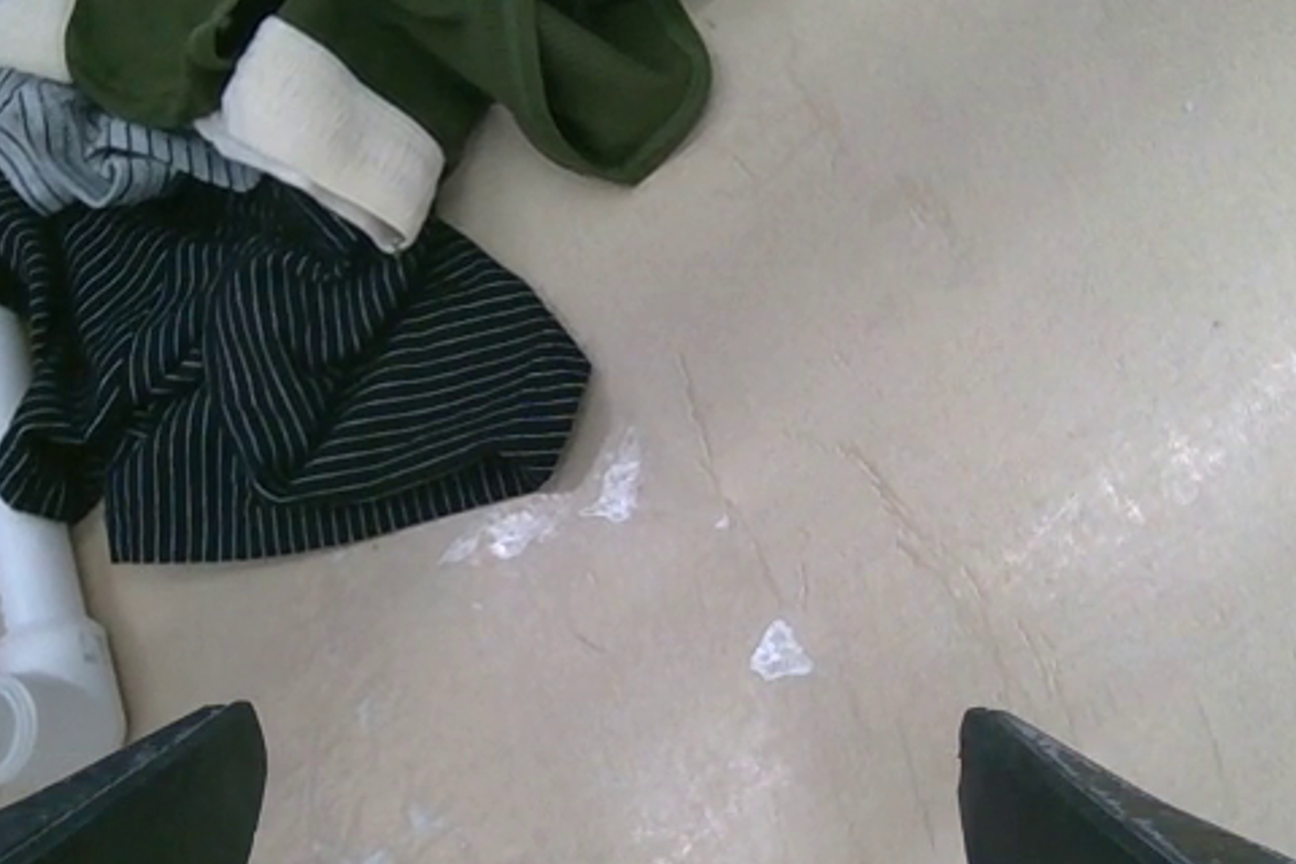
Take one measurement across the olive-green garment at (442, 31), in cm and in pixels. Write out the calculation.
Real span ~ 19.9 cm
Opposite edges: (68, 31), (695, 31)
Apparent span = 695 - 68 = 627 px
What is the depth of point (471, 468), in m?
0.36
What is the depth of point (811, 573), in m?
0.34
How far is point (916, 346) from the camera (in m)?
0.34
